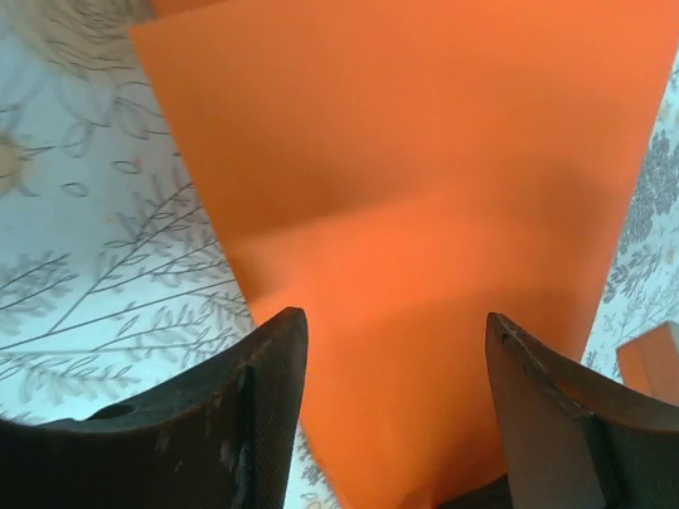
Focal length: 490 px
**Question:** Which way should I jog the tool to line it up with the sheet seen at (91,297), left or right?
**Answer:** Left

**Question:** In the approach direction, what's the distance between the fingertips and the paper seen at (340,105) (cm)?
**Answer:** Roughly 7.8 centimeters

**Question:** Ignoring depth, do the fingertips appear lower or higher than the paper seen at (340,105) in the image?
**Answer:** Lower

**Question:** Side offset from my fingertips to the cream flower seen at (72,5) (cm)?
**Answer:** Left: 9.1 centimeters

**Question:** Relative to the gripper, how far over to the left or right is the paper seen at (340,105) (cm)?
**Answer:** Left: 2.1 centimeters

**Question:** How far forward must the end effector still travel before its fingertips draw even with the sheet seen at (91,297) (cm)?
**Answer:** Roughly 0.6 centimeters

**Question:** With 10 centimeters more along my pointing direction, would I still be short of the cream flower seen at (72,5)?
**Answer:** No

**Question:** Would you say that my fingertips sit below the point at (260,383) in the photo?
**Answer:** No

